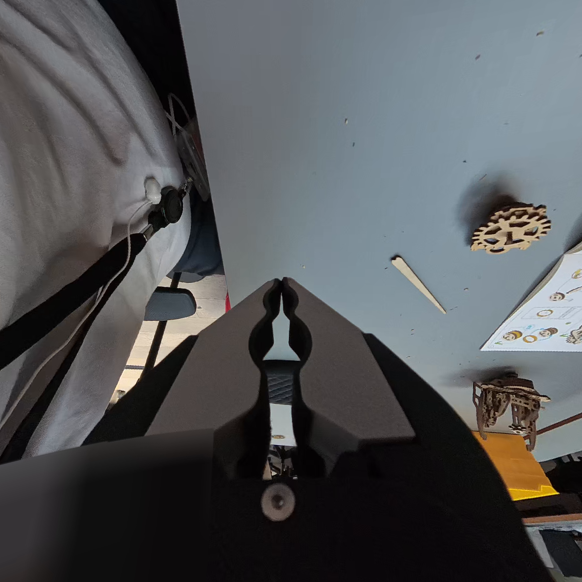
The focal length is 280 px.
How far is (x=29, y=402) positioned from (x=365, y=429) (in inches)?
7.73

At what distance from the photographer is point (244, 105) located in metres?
0.174

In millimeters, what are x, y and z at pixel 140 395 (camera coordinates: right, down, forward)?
(-40, 28, 72)

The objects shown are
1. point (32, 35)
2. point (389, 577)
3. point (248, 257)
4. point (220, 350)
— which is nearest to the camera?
point (389, 577)

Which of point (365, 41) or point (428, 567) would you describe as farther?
point (365, 41)

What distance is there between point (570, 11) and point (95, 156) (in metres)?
0.268

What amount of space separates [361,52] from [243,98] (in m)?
0.067

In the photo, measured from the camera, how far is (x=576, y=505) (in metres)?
1.729

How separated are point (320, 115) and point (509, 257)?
7.98 inches

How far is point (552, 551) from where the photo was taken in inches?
103.02

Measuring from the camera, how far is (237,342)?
92 mm

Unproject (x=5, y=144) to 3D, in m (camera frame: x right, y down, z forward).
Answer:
(-0.141, -0.072, 0.139)

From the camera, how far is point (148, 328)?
1630mm

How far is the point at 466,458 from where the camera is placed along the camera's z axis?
60 mm

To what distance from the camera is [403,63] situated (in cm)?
15.9

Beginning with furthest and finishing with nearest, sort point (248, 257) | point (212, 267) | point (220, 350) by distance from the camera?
point (212, 267) > point (248, 257) > point (220, 350)

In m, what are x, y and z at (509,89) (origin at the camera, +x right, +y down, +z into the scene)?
(0.121, -0.111, 0.167)

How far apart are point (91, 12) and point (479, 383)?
0.572 meters

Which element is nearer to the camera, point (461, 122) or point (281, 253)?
point (461, 122)

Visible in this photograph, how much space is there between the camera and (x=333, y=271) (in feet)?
0.887

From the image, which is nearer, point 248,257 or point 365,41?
point 365,41

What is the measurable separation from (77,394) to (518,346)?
454 mm

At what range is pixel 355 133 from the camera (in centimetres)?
18.4
